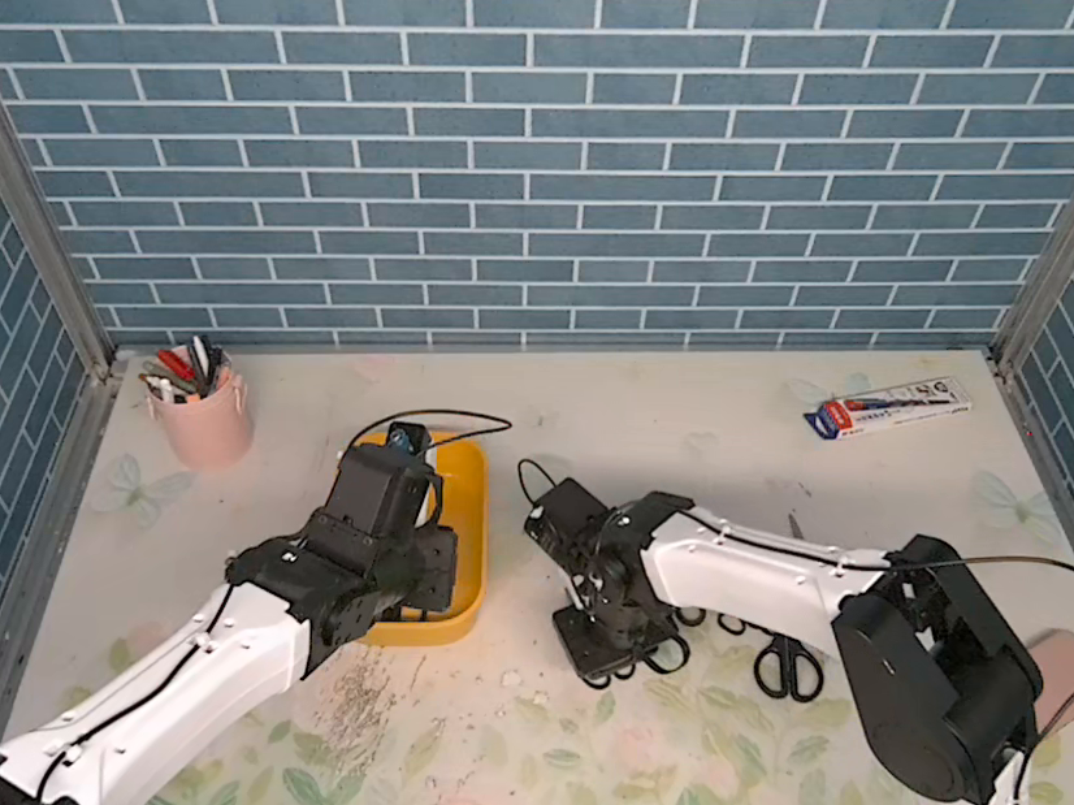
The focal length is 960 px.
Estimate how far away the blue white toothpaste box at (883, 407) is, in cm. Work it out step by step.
Opposite edges: (808, 422), (958, 392)
Actual size ≈ 19.4 cm
Apparent size = √((958 - 808)² + (422 - 392)²) = 153 px
Distance from the camera = focal length × actual size / apparent size = 960 × 19.4 / 153 = 121.7 cm
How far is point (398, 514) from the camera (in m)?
0.670
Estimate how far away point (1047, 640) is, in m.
0.957
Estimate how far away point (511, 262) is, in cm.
116.2
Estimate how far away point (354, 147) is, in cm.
104.6
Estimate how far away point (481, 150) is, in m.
1.044
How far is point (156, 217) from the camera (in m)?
1.114
